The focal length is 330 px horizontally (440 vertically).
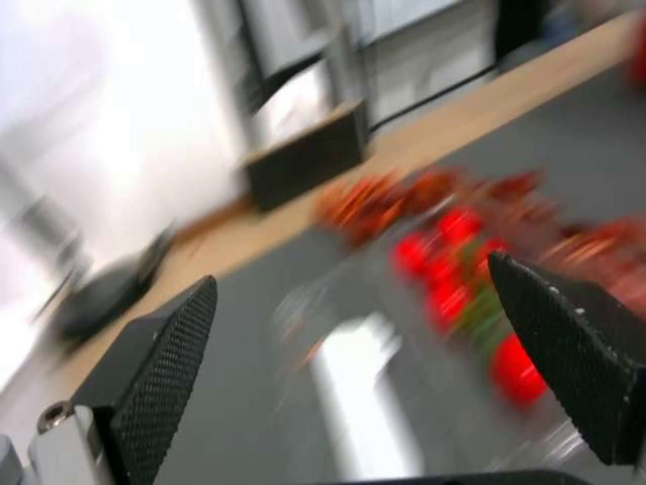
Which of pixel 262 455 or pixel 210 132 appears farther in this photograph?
pixel 210 132

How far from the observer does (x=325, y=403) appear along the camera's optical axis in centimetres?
22.8

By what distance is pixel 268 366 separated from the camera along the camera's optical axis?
280 millimetres

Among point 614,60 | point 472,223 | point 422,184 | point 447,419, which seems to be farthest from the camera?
point 614,60

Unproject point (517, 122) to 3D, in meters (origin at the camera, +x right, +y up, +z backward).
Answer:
(0.291, 0.137, -0.483)

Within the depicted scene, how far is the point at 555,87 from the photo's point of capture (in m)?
0.534

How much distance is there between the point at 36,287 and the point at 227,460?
0.638m

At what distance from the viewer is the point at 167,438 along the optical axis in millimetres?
85

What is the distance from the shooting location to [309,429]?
21.9 centimetres

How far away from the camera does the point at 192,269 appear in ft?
1.652

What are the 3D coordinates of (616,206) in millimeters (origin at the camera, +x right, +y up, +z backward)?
(252, 25, -277)

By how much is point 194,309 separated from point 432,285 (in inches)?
8.11

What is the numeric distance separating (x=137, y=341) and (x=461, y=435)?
167mm

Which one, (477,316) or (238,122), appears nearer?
(477,316)

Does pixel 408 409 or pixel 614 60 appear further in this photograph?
pixel 614 60

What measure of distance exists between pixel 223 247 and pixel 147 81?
0.871 ft

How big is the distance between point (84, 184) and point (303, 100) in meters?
0.419

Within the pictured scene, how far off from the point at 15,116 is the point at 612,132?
87.0cm

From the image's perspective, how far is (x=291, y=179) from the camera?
1.832 feet

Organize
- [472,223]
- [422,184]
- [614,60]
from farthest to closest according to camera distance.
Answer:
[614,60]
[422,184]
[472,223]

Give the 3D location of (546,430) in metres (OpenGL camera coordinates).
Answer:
(0.114, -0.071, -0.165)

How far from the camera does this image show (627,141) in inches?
13.58

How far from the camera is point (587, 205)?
0.956 ft
